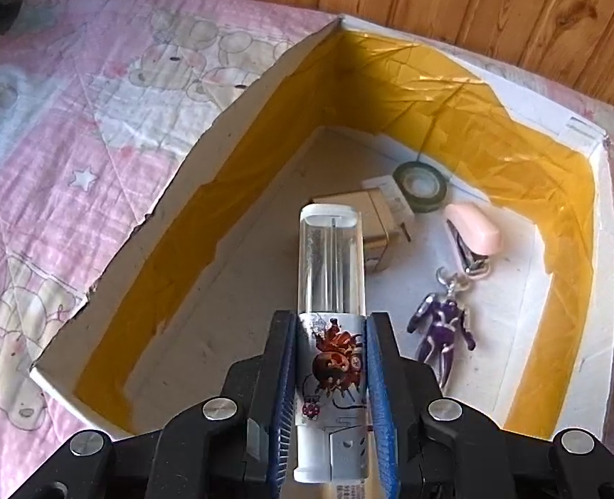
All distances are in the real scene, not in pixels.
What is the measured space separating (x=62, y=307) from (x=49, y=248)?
5.4 cm

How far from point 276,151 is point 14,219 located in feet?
0.755

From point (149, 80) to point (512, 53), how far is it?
1.321ft

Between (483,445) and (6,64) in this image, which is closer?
(483,445)

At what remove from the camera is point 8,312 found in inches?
10.84

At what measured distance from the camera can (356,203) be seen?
0.285m

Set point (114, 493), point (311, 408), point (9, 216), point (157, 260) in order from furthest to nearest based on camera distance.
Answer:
point (9, 216)
point (157, 260)
point (311, 408)
point (114, 493)

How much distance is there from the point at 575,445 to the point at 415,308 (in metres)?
0.242

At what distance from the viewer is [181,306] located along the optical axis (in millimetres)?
275

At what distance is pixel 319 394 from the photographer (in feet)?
0.367

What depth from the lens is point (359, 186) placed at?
0.350m

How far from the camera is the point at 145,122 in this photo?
1.205 feet

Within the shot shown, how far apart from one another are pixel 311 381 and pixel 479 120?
0.255m

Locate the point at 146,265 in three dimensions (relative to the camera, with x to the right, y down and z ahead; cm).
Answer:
(-8.0, 0.9, 21.2)

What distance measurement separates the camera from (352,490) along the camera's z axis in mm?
192

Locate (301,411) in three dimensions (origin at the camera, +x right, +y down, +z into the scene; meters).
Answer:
(-0.002, 0.043, 0.111)

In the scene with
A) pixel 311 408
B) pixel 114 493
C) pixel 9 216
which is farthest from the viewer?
pixel 9 216

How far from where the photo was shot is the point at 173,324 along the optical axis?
10.66 inches

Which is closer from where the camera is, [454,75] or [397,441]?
[397,441]

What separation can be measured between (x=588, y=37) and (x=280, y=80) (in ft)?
1.259

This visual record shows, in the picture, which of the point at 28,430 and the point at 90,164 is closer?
the point at 28,430

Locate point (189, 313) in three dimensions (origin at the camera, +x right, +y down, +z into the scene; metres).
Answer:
(-0.077, 0.043, 0.282)

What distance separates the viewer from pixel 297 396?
11.2 cm
